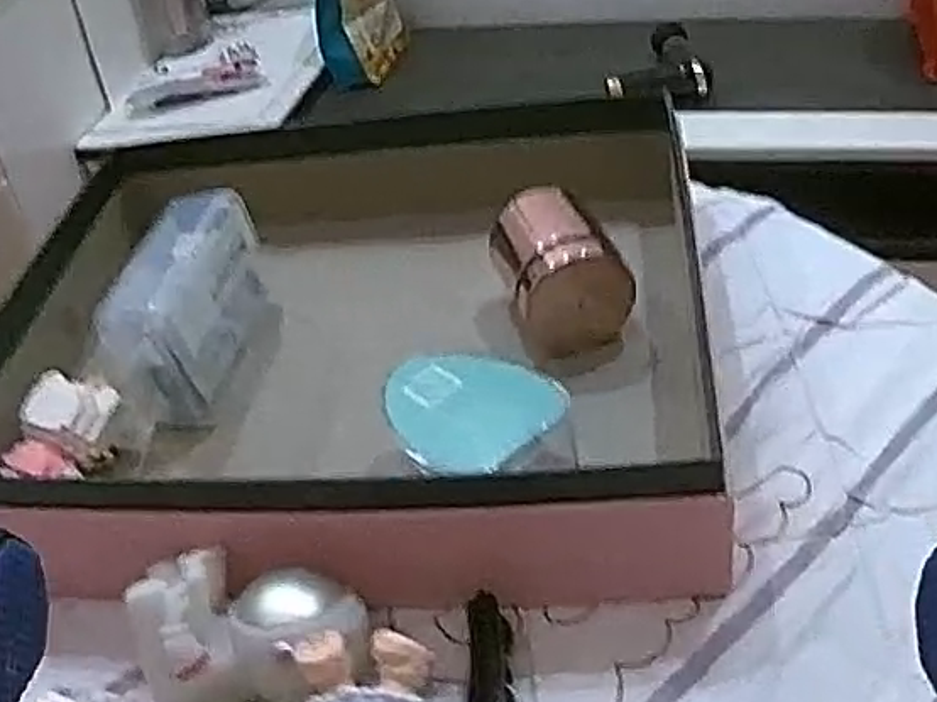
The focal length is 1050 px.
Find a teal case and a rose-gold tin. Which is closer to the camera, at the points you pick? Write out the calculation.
Teal case: pixel (476, 413), depth: about 33.8 cm
Rose-gold tin: pixel (567, 273), depth: about 38.7 cm
Depths: 33.8 < 38.7
Closer: teal case
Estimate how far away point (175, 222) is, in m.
0.423
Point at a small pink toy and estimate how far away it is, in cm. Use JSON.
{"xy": [68, 425], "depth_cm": 37.5}
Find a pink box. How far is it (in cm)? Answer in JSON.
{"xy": [323, 545], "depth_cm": 30.8}
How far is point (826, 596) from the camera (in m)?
0.297
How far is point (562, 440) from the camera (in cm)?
33.2
